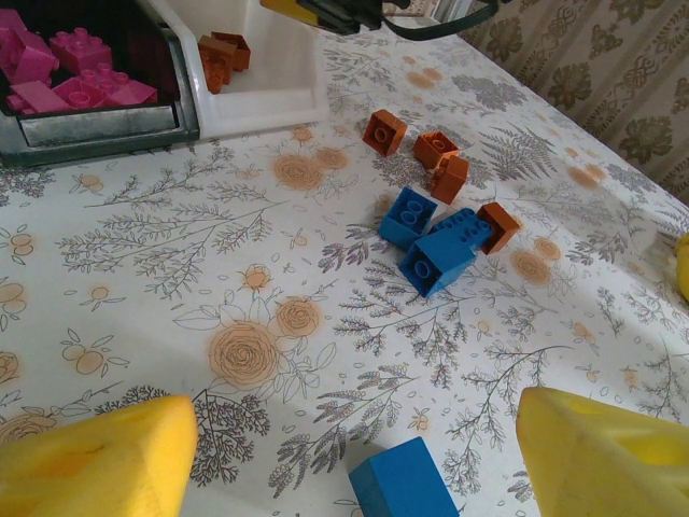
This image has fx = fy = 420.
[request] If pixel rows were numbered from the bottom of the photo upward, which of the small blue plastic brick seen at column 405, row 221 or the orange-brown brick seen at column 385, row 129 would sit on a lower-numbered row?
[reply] the small blue plastic brick
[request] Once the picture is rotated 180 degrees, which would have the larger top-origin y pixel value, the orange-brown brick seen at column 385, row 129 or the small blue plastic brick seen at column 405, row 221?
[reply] the orange-brown brick
